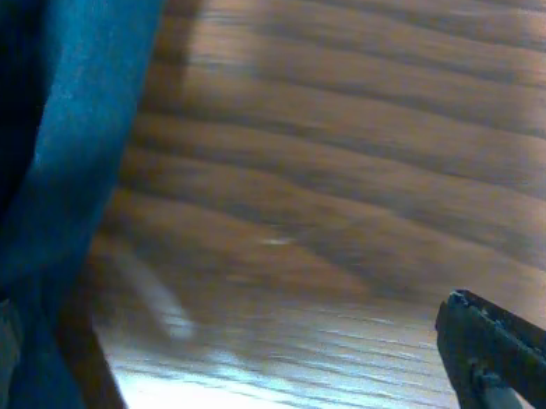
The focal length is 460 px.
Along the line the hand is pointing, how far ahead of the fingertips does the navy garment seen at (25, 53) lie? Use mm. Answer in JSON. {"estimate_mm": 39}
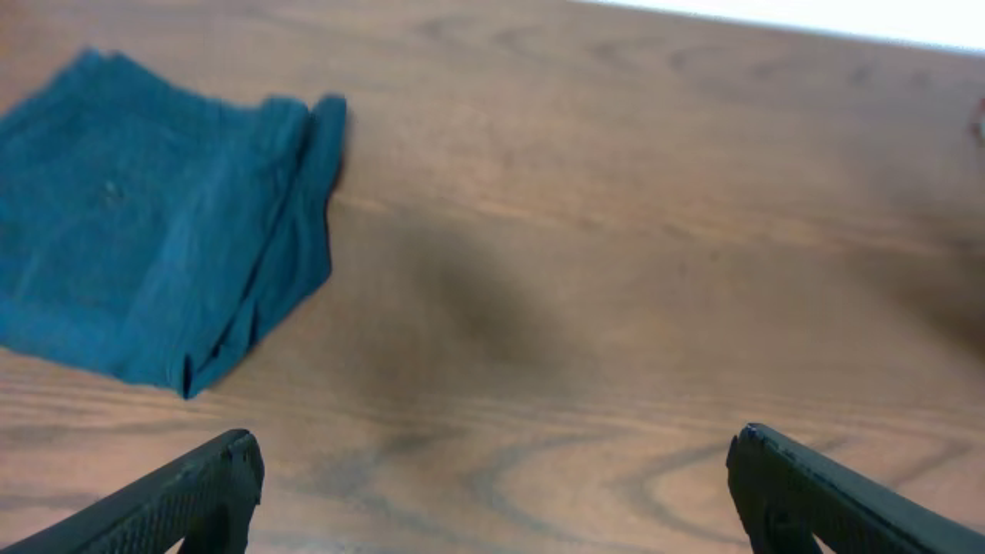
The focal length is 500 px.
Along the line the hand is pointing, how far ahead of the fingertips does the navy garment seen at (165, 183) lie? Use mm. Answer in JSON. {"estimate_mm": 313}
